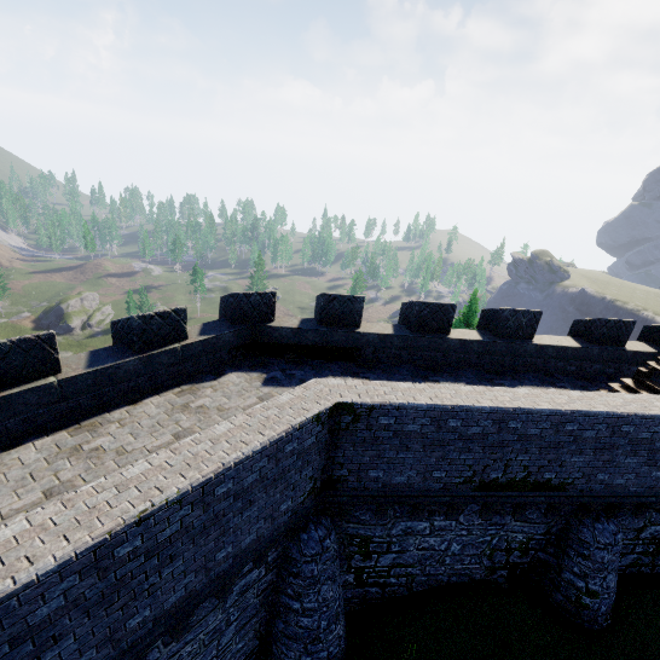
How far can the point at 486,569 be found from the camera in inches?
453

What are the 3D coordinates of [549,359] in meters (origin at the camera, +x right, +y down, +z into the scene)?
(7.44, 1.06, 13.04)

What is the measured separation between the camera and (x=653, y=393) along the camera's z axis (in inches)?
440

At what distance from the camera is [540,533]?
11.1 metres

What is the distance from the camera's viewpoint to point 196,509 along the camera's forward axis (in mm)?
5732

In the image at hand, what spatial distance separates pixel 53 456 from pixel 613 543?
1402 centimetres

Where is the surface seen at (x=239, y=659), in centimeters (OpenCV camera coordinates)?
(-230, 842, 940)

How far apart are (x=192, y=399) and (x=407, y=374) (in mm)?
6320

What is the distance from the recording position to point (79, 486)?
255 inches

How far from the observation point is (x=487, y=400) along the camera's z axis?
28.9ft

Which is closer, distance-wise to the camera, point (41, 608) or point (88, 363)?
point (41, 608)

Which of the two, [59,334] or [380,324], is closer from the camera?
[380,324]

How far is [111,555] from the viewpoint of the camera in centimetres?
478

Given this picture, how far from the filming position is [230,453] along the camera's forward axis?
619cm

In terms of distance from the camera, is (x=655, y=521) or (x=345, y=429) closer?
(x=345, y=429)

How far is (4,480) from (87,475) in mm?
1259

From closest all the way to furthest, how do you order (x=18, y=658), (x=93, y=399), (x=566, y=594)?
(x=18, y=658)
(x=93, y=399)
(x=566, y=594)

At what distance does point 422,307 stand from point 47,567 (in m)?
10.6

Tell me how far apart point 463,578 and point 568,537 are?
3.34 metres

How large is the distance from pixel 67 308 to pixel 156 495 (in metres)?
85.6

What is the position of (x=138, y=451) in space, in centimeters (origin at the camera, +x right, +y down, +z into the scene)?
(-374, 240, 745)

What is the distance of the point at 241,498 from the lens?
6513 mm

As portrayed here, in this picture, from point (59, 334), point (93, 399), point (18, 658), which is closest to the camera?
point (18, 658)
